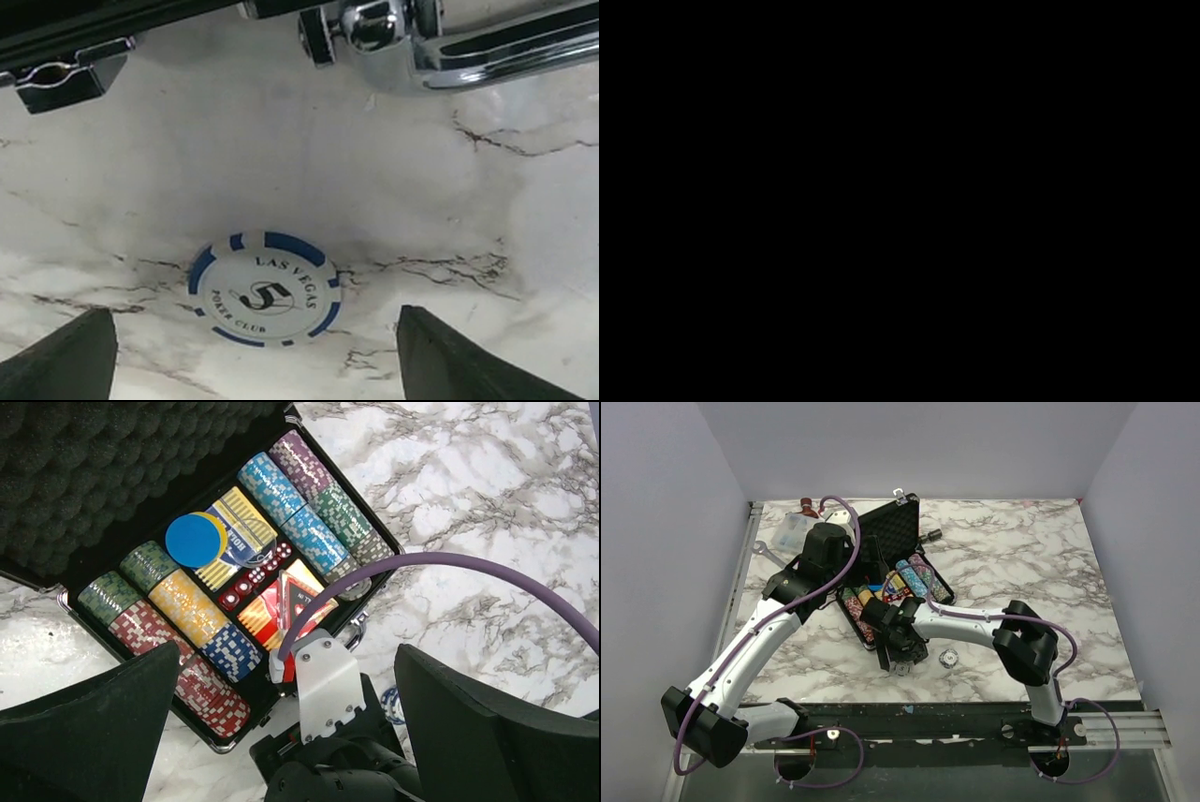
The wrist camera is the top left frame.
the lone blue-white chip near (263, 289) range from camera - 16 cm
